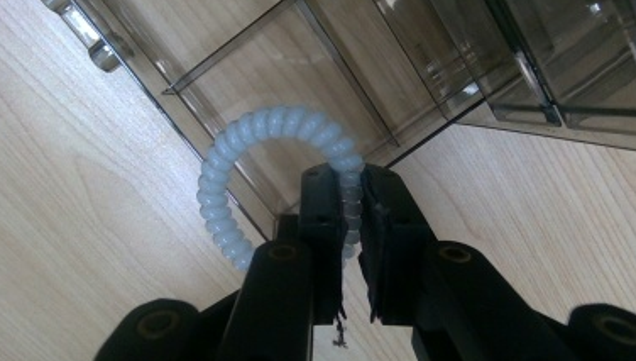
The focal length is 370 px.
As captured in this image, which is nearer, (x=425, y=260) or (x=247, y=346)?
(x=247, y=346)

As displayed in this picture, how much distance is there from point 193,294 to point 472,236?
0.144 meters

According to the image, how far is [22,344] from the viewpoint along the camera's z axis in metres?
0.175

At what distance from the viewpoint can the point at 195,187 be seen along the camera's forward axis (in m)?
0.167

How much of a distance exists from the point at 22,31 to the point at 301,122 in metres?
0.133

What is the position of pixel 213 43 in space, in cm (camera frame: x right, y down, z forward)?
(-4.4, -5.8, 15.3)

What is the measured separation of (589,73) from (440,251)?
57 mm

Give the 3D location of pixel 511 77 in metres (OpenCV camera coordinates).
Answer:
(0.058, -0.031, 0.111)

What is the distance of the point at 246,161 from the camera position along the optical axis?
16.7 centimetres

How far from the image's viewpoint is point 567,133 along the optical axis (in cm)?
10.2

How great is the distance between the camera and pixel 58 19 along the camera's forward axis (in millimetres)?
144

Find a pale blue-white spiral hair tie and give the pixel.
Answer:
(266,136)

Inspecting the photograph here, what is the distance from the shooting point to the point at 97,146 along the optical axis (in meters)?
0.158

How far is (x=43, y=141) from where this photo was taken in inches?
6.07

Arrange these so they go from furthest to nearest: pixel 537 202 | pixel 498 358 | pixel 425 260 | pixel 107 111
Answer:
pixel 537 202
pixel 107 111
pixel 425 260
pixel 498 358

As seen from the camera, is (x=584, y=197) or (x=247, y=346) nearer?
(x=247, y=346)

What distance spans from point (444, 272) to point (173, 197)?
13.5cm

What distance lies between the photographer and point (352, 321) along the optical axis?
0.195 m
